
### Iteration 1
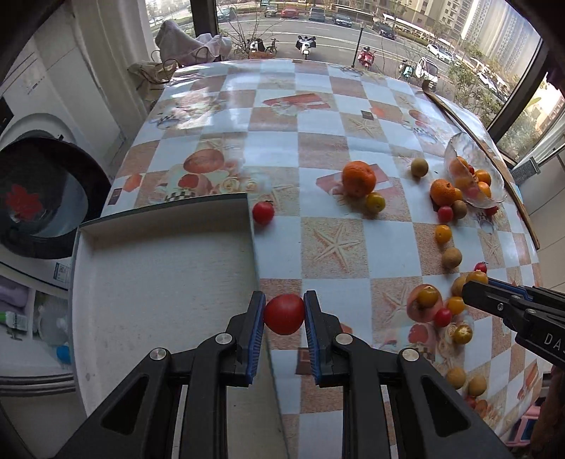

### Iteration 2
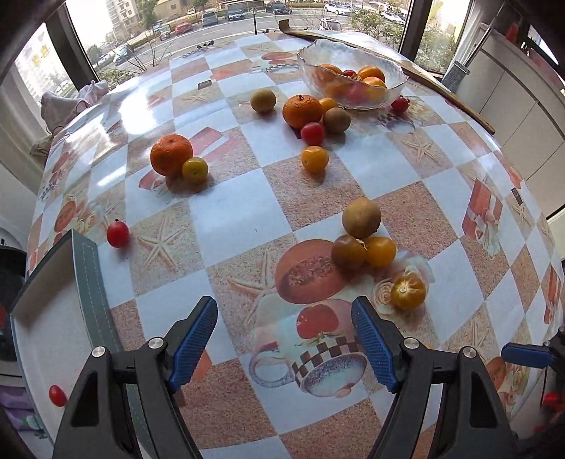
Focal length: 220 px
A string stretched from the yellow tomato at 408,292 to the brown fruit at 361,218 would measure 2.2 inches.
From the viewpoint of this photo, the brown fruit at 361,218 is 5.1 inches away.
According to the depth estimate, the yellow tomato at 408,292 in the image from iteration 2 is 4.5 inches from the camera.
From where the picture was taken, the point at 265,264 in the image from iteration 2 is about 5.6 inches away.
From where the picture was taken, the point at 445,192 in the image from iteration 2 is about 6.4 inches away.
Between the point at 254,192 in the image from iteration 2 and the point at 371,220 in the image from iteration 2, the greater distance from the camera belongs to the point at 254,192 in the image from iteration 2.
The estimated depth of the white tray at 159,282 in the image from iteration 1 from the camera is 7.2 inches.
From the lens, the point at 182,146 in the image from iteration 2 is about 6.0 inches away.
